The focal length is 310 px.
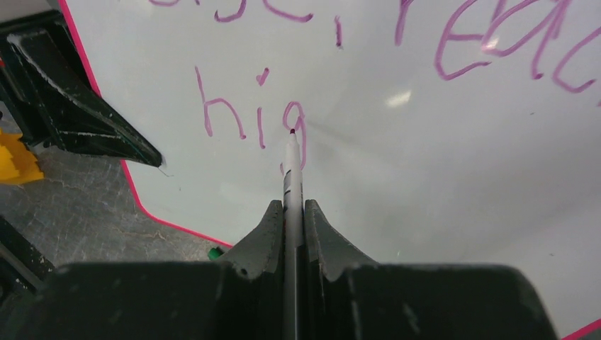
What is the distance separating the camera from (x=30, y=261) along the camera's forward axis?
1.244 ft

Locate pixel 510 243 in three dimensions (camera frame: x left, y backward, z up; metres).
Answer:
(-0.143, -0.204, -0.049)

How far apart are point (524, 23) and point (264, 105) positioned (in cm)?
13.8

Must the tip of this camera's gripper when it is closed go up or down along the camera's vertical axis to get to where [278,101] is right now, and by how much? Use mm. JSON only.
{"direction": "up", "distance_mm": 61}

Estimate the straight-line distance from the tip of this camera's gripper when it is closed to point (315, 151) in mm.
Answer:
67

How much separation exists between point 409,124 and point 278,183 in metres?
0.108

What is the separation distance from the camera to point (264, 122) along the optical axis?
0.673 ft

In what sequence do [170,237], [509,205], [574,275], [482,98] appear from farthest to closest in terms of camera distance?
[170,237] → [574,275] → [509,205] → [482,98]

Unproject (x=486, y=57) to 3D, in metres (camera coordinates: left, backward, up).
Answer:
(-0.088, -0.142, 0.053)

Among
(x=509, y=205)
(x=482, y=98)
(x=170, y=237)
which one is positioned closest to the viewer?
(x=482, y=98)

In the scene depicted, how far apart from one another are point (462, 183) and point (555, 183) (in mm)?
46

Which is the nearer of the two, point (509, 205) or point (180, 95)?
point (509, 205)

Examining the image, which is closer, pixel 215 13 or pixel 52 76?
pixel 215 13

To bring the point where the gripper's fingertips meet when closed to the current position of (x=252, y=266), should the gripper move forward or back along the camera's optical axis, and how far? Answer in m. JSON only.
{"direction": "back", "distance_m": 0.077}

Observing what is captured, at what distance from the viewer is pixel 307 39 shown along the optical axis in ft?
0.533

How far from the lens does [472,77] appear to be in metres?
0.149

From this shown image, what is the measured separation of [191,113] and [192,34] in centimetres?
5.8

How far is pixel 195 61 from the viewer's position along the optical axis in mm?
192

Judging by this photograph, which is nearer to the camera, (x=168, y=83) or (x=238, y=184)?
(x=168, y=83)

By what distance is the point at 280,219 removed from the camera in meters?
0.114

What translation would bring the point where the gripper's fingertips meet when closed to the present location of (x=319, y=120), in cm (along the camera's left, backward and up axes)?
(-1.4, -4.1, 4.9)

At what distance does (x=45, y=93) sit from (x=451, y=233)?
313 mm

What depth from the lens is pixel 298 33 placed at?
0.532ft

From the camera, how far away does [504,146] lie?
16.5cm

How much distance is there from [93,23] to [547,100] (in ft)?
0.870

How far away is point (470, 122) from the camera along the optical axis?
0.162 meters

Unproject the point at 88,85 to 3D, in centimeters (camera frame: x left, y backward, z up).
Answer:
(16.3, -23.6, 6.7)
